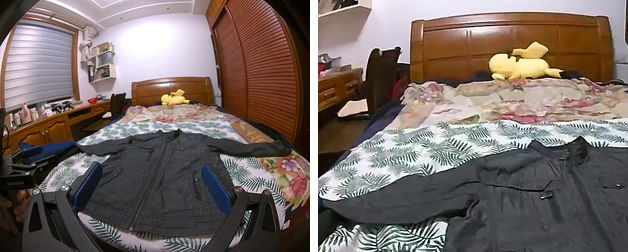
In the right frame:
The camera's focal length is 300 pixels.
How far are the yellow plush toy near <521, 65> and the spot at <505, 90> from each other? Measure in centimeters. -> 25.9
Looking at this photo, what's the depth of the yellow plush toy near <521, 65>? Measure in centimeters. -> 185.0
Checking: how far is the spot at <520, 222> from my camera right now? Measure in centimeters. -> 48.0
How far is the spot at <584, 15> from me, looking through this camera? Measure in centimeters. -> 199.4
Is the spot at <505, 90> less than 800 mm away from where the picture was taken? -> no
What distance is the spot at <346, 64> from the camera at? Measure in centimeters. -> 219.8
